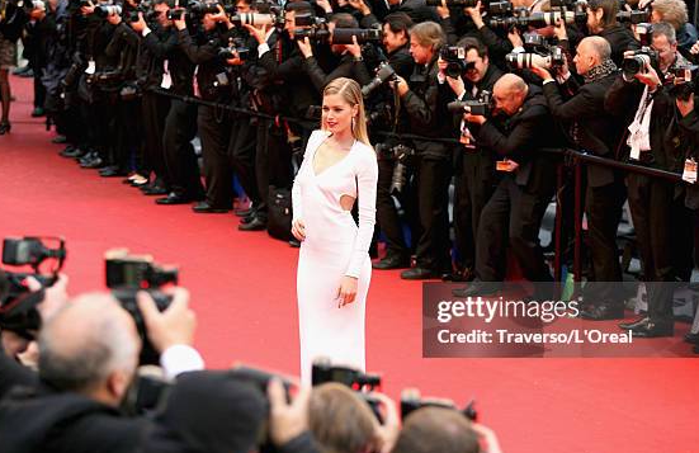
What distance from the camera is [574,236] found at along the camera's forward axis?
9840 millimetres

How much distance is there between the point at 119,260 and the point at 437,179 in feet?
20.2

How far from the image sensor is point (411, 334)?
9.07 m

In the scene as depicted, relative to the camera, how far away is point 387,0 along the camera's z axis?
1132 cm

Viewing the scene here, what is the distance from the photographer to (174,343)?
4.14 meters

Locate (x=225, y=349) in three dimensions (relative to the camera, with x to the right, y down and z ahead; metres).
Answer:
(-0.76, 0.75, 8.65)

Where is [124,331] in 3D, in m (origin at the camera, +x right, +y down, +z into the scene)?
(-0.57, 0.27, 3.61)

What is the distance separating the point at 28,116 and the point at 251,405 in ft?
52.9

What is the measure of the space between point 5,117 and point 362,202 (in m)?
11.2

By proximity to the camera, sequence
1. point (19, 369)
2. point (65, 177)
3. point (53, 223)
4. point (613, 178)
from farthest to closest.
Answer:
point (65, 177) > point (53, 223) > point (613, 178) > point (19, 369)

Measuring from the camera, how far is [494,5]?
32.5ft

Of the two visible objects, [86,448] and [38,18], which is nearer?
[86,448]

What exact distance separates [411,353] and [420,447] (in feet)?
16.5

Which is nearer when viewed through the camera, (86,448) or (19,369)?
(86,448)

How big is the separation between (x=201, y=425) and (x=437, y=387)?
477cm

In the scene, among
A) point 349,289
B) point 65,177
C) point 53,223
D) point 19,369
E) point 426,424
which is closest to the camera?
point 426,424

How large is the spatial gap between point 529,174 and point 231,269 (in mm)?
2563

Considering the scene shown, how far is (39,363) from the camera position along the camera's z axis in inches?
144

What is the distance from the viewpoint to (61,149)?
54.0 ft

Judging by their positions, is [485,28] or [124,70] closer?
[485,28]

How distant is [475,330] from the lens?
361 inches

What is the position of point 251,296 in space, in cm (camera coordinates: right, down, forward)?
(-68, 49, 994)

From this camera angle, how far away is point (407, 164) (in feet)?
34.3
